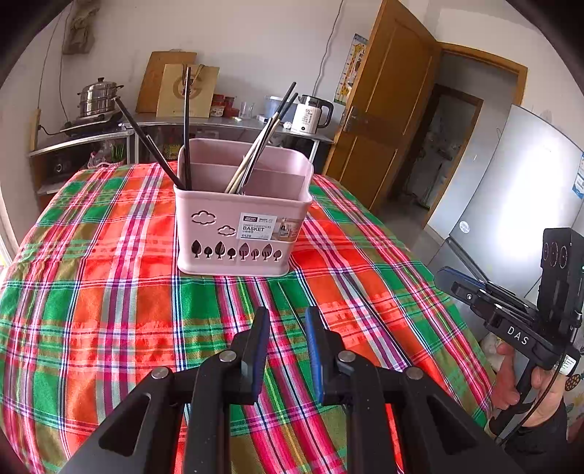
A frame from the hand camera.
Question: depth check: pixel 167,290 vs pixel 152,358, which is farther
Answer: pixel 167,290

Question: between pixel 398,90 and pixel 204,288 which is further from camera
Answer: pixel 398,90

Question: i need the depth for pixel 124,197
Give it in inches. Just the number.
Answer: 13.0

